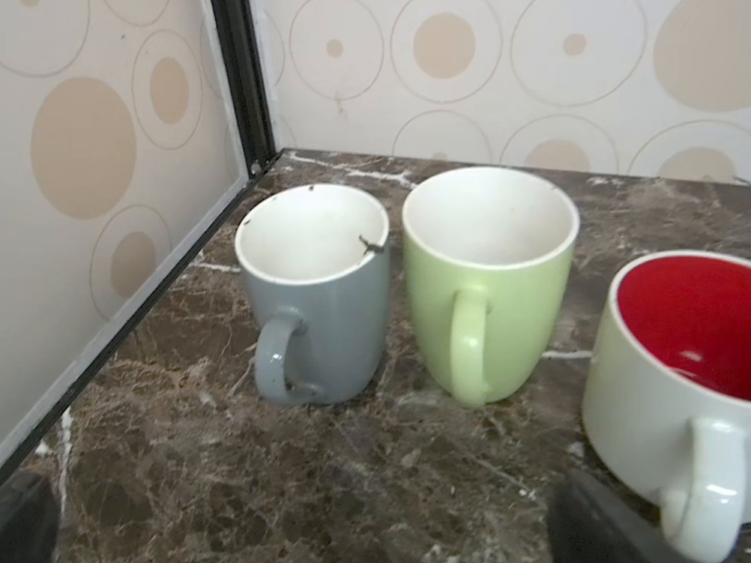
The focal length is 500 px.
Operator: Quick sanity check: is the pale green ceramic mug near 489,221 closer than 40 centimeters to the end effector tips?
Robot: Yes.
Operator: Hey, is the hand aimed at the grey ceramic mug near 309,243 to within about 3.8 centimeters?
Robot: No.
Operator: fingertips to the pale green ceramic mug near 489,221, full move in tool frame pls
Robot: It's 11.2 centimeters right, 4.3 centimeters down and 19.5 centimeters forward.
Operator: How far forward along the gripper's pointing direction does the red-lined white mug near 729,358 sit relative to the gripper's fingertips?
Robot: Roughly 12.8 centimeters ahead of the tips.
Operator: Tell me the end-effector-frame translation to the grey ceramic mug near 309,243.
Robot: The fingertips will meet the grey ceramic mug near 309,243 after a gripper-frame move of 0.9 centimeters right, 5.8 centimeters down and 19.8 centimeters forward.
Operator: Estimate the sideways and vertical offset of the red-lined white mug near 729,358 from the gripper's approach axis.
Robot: In gripper coordinates, pointing the fingers straight at the red-lined white mug near 729,358 calls for a shift of 21.3 centimeters right and 8.0 centimeters down.
